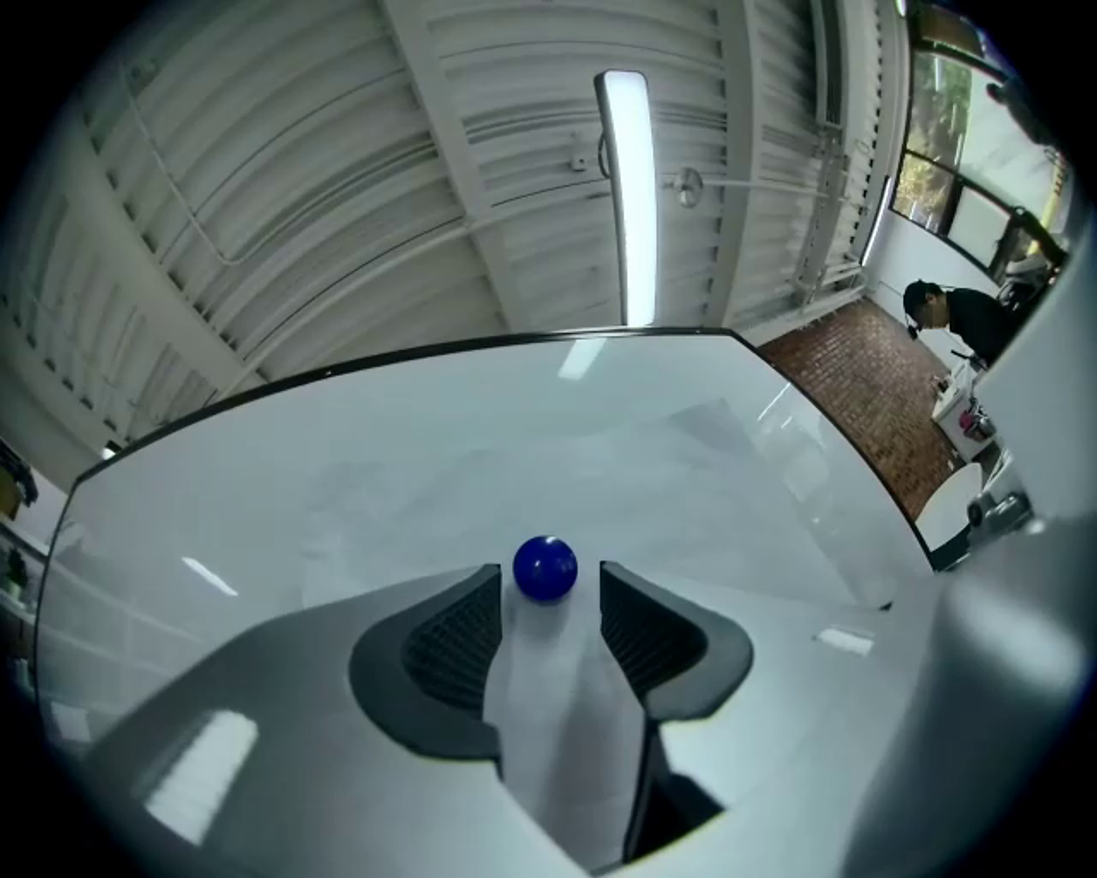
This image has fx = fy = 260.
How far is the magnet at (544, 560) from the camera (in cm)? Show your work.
Actual span ≈ 3.0 cm
Endpoints: (544, 535), (544, 604)
Apparent span = 604 − 535 = 69 px
Distance = focal length × actual span / apparent span = 260 × 3.0 / 69 = 11.3 cm
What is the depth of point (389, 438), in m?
0.155
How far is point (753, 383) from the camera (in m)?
0.252
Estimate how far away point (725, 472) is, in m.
0.164
